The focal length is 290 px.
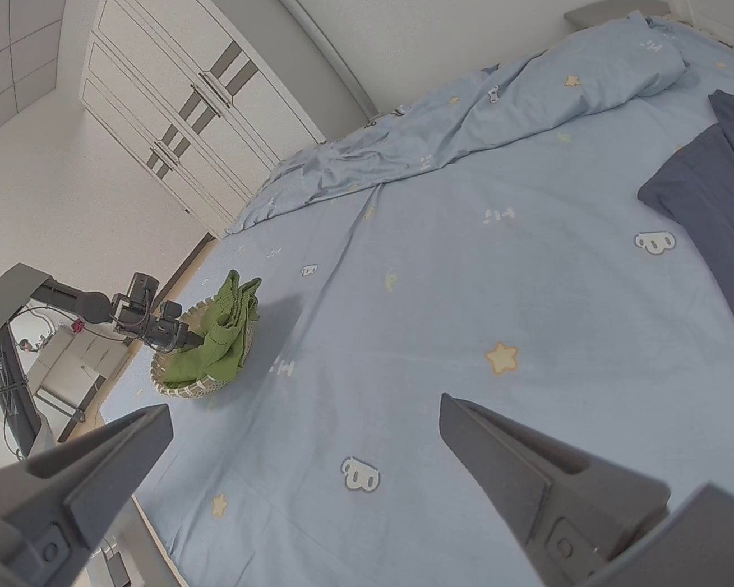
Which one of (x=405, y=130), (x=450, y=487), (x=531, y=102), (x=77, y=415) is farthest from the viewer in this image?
(x=77, y=415)

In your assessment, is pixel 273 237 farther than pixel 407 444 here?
Yes

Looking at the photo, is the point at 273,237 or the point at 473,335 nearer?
the point at 473,335

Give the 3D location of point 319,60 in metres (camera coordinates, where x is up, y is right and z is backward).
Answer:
(1.280, -0.203, -1.302)

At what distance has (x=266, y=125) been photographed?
129.2 centimetres

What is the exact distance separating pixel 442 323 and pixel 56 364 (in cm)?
366.0

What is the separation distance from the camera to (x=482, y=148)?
580 millimetres

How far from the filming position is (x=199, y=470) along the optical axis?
0.40 meters

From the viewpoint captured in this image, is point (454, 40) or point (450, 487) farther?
point (454, 40)

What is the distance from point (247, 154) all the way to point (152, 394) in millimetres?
1399

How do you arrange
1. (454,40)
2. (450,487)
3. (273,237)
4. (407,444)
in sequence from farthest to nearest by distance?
1. (454,40)
2. (273,237)
3. (407,444)
4. (450,487)

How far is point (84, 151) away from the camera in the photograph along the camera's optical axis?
2.06 meters

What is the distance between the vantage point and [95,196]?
2249 mm

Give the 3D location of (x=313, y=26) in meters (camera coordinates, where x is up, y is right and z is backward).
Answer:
(1.457, -0.214, -1.192)

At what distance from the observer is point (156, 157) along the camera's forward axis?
1685mm

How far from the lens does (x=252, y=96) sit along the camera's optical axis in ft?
3.78

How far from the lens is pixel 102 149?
223.5 centimetres

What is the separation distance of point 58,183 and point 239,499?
3821mm

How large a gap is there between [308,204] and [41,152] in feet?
11.99

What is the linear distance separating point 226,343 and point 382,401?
265 millimetres

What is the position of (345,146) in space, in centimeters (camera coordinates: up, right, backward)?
(51.3, -6.1, -94.4)

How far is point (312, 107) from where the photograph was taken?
1220 mm

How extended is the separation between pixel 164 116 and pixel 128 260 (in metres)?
2.08
